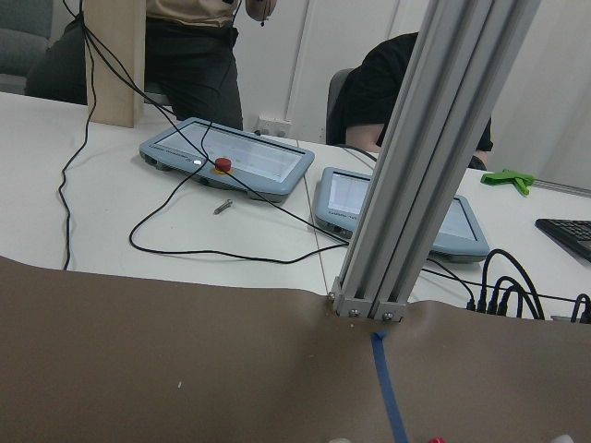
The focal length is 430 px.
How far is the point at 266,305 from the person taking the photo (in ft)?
1.301

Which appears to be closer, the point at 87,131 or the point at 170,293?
the point at 170,293

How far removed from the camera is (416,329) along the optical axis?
407 mm

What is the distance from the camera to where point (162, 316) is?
363 millimetres

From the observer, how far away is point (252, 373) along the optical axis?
333 mm

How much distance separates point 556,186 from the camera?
3.752 feet

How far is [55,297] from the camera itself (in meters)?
0.356

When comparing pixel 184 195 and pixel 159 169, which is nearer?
pixel 184 195

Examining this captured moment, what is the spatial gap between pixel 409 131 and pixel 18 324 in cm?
32.8

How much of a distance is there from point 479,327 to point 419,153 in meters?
0.216

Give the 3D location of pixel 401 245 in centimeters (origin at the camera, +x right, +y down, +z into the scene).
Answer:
(8.8, 1.8, 35.8)

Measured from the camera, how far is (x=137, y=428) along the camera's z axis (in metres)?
0.279

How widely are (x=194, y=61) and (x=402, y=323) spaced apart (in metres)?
1.042

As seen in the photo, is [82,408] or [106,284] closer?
[82,408]

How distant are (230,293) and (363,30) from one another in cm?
200.6

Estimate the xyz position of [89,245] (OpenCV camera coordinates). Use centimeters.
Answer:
(-28.2, 3.0, 58.6)

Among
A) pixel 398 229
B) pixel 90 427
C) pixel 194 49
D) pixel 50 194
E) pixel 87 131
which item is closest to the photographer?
pixel 90 427

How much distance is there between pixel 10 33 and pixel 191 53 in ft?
3.946

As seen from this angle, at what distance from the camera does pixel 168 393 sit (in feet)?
0.996

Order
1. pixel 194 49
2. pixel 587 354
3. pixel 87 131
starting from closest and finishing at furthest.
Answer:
pixel 587 354, pixel 87 131, pixel 194 49

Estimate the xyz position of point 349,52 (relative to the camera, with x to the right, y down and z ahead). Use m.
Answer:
(0.270, -0.858, 2.146)

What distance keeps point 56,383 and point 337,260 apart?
44.3 cm

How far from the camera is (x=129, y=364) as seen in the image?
31.7cm
